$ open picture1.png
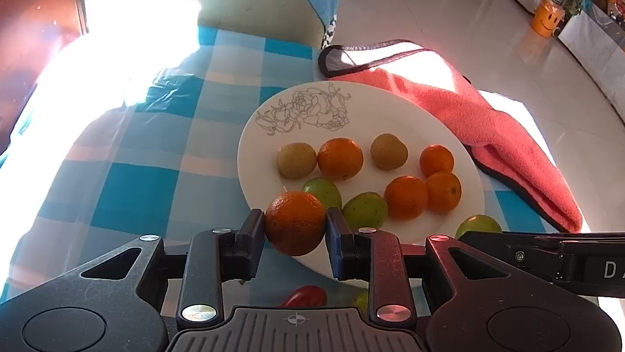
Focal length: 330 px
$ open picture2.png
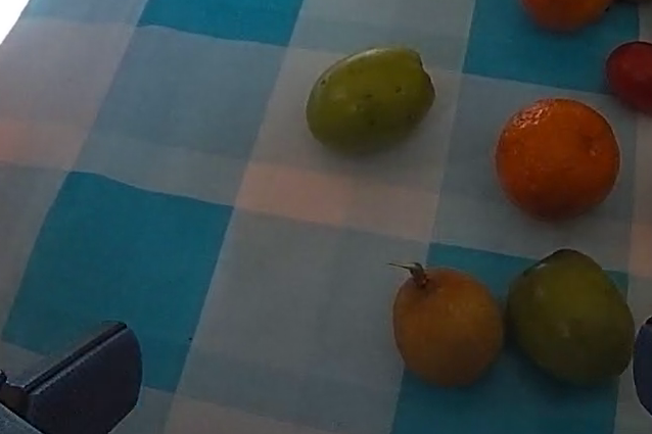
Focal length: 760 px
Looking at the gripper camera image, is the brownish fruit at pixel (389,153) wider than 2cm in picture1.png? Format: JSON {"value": true}
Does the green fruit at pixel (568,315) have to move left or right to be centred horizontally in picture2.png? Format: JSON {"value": "left"}
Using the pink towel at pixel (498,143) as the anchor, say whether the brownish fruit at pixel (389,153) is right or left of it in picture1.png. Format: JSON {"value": "left"}
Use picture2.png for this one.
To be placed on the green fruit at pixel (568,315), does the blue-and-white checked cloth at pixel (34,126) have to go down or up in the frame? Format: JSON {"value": "down"}
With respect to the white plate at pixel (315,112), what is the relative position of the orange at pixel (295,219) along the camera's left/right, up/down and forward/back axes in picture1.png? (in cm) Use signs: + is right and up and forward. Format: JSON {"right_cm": -1.7, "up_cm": -5.7, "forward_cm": -16.1}
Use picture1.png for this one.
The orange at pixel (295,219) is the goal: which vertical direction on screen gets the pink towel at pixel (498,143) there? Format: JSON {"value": "down"}
